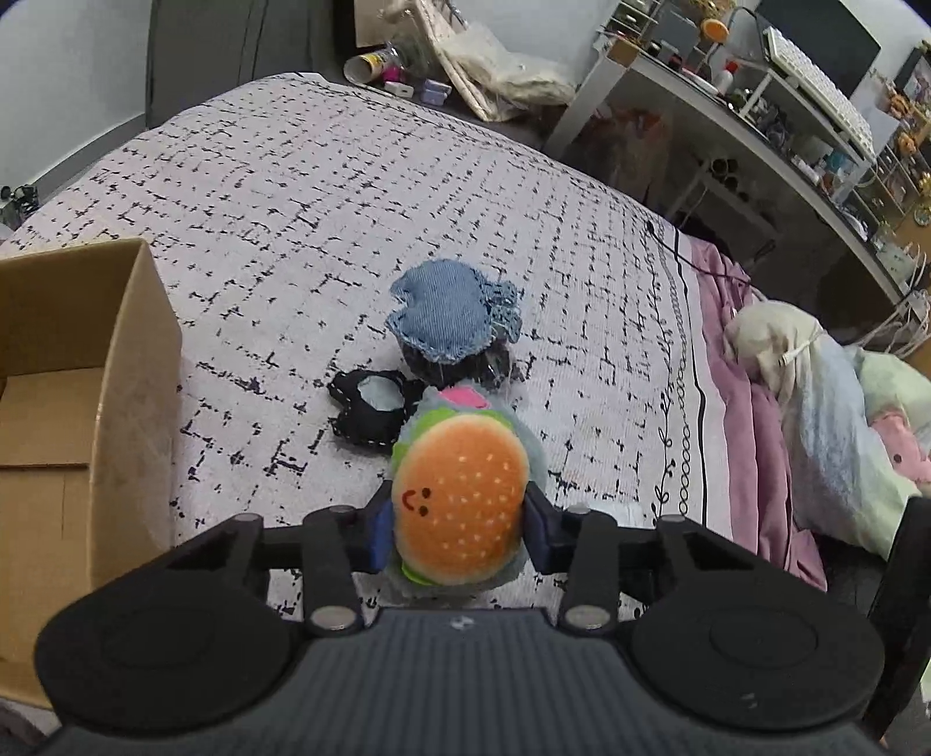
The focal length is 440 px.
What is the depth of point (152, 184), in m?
0.304
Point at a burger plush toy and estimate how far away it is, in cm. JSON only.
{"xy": [464, 460], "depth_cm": 12.5}
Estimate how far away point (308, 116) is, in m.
0.449
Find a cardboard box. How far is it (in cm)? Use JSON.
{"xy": [117, 489], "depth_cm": 11.6}
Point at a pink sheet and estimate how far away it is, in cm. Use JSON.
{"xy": [757, 457], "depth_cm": 33.3}
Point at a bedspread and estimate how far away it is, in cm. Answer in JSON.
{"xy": [283, 200], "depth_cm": 33.7}
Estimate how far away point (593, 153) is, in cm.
83.6
